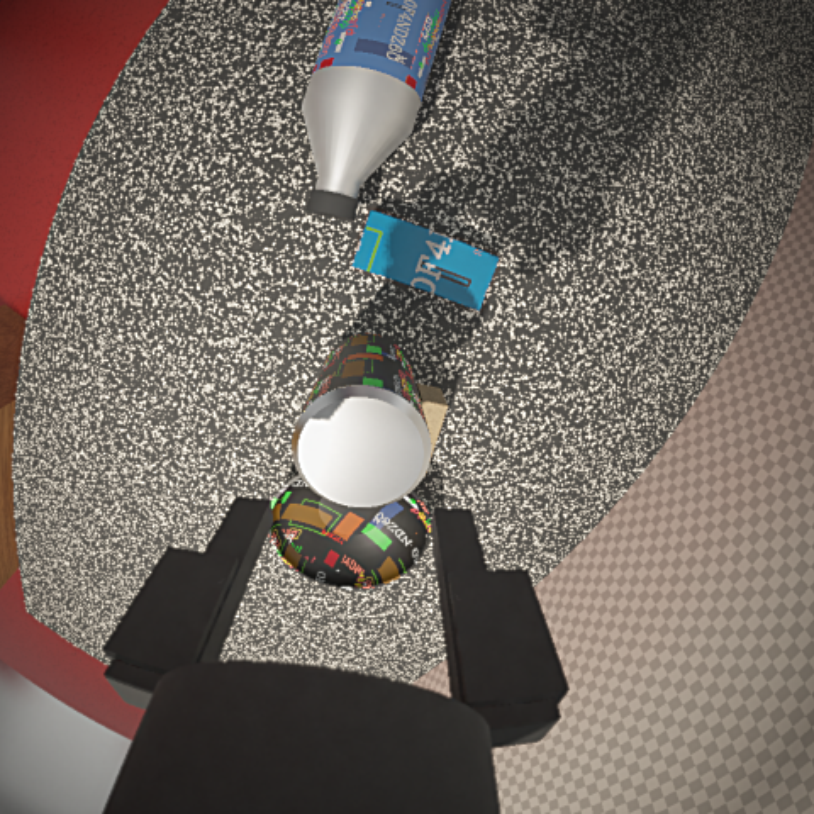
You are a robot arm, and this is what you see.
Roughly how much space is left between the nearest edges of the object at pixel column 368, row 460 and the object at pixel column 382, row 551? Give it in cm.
around 2.3 centimetres
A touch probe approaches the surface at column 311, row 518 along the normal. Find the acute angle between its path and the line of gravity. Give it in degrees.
around 24 degrees
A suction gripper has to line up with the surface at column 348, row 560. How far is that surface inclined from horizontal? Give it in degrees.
around 35 degrees
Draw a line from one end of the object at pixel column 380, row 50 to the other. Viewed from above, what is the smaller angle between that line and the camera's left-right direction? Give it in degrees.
around 74 degrees
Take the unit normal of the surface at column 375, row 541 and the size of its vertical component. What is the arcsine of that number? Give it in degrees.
around 64 degrees
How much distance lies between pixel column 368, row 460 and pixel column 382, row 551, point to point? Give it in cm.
around 19.3 centimetres
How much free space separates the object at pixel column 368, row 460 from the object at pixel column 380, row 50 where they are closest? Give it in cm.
around 7.7 centimetres
